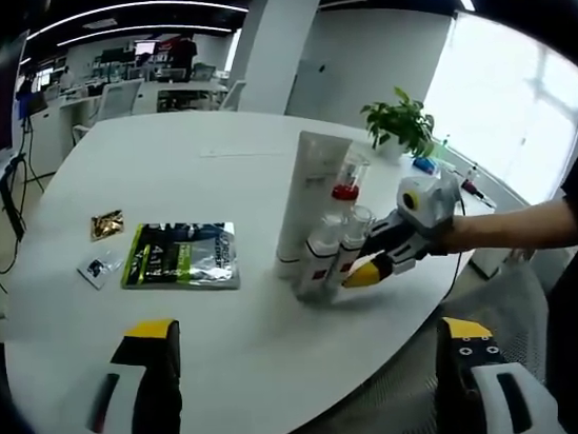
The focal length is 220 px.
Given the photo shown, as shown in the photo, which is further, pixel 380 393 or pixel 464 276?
pixel 464 276

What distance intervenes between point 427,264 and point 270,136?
2.250ft

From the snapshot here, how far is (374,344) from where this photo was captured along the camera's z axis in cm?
22.7

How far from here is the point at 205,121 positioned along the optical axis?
82.6 centimetres

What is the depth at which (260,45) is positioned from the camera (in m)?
2.252

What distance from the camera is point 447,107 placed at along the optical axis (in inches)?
70.08

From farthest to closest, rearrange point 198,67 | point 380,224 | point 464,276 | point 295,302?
1. point 198,67
2. point 464,276
3. point 380,224
4. point 295,302

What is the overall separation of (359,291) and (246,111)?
303.5 cm

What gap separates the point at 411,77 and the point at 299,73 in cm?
215.3

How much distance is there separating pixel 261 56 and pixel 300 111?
1.408 meters

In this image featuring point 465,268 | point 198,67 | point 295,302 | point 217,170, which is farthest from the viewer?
point 198,67

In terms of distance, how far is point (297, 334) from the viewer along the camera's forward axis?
0.227 metres

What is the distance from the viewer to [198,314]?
0.720 ft

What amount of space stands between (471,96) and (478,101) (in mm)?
103

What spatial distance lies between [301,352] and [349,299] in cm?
10.5

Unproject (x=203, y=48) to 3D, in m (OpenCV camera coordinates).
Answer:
(-2.413, -4.483, 4.404)

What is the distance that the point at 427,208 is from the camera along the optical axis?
9.25 inches

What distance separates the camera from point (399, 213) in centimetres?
30.1

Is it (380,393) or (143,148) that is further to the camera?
(143,148)

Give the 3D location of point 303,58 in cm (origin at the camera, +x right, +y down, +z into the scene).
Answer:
(19.5, -287.8, 330.0)

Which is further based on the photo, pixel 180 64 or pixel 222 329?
pixel 180 64

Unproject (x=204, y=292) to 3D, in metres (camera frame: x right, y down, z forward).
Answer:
(-0.103, 0.089, 0.245)

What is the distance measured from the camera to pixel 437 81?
177.7 cm
